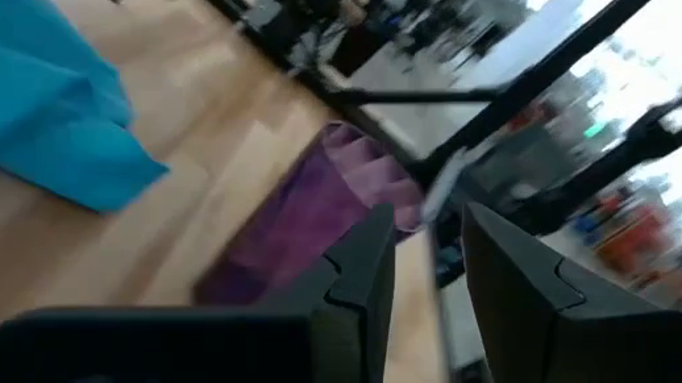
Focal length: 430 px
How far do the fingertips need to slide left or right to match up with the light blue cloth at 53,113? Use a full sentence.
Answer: The lateral move that lines the hand up with the light blue cloth at 53,113 is 230 millimeters left.
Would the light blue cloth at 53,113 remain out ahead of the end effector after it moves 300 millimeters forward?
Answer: Nope
